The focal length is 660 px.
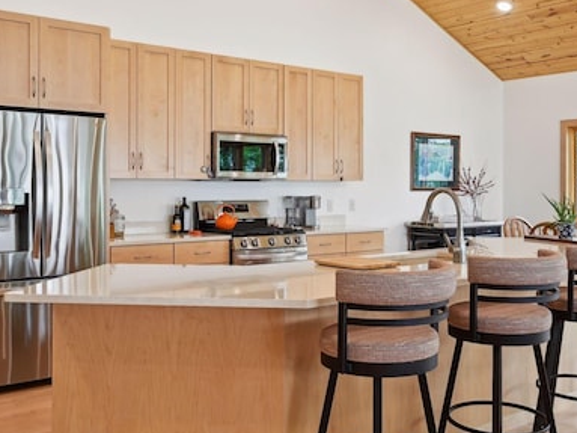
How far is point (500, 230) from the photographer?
294 inches

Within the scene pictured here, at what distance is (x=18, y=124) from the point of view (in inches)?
163

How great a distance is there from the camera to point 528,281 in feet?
8.84

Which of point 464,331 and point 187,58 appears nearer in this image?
point 464,331

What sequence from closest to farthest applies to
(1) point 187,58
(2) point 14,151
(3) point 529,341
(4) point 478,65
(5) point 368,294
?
(5) point 368,294
(3) point 529,341
(2) point 14,151
(1) point 187,58
(4) point 478,65

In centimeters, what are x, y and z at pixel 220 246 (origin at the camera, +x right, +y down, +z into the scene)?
(-52, 23, 519)

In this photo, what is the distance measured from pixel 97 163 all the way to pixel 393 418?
259 cm

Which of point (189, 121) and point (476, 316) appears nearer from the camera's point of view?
point (476, 316)

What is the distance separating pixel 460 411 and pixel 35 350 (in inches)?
104

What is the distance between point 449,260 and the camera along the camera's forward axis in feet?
11.2

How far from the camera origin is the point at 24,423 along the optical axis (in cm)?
368

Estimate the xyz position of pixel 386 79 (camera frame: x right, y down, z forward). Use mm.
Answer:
(1039, -1454, 6957)

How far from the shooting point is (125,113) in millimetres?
4968

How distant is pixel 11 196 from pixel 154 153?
4.14ft

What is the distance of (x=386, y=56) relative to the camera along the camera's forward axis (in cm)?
694

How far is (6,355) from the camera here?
4208 millimetres

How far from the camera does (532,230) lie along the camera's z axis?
6172 millimetres

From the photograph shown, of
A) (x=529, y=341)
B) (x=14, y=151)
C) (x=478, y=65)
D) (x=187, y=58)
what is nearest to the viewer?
(x=529, y=341)

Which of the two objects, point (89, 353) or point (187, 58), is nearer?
point (89, 353)

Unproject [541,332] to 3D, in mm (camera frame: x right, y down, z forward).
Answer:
(1045, 477, 2738)

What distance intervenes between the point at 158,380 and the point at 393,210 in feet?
15.6

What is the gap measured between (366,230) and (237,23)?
7.27 feet

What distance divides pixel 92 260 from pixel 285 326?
2.29m
